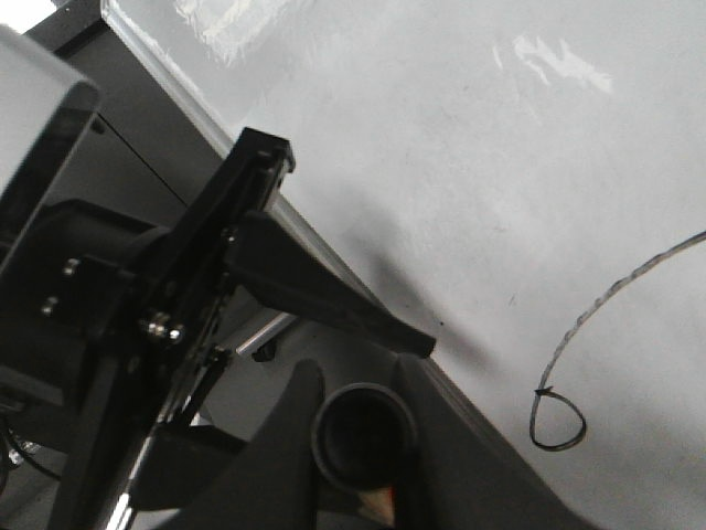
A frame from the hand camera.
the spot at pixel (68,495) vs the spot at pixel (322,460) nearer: the spot at pixel (322,460)
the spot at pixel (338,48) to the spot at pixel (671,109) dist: 190 mm
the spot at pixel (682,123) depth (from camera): 176 mm
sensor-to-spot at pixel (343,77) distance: 311 mm
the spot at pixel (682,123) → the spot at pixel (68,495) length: 214 mm
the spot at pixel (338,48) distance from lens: 312 mm
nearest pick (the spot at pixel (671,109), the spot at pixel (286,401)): the spot at pixel (286,401)
